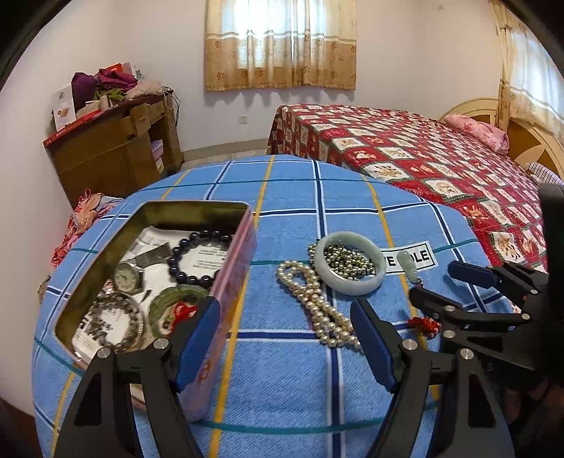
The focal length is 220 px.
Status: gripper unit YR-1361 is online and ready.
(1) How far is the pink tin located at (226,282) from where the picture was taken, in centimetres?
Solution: 15.1 cm.
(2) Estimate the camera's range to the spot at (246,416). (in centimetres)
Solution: 11.0 cm.
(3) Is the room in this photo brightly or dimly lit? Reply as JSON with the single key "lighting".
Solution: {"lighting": "bright"}
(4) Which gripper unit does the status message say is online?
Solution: Unit YR-1361
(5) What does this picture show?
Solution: It shows a bedroom where bead jewelry and bangles lie on a striped cloth and in an open container, with black gripper parts in the foreground.
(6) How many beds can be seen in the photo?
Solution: There is one bed in the photo.
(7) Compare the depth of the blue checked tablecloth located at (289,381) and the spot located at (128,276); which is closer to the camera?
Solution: The blue checked tablecloth.
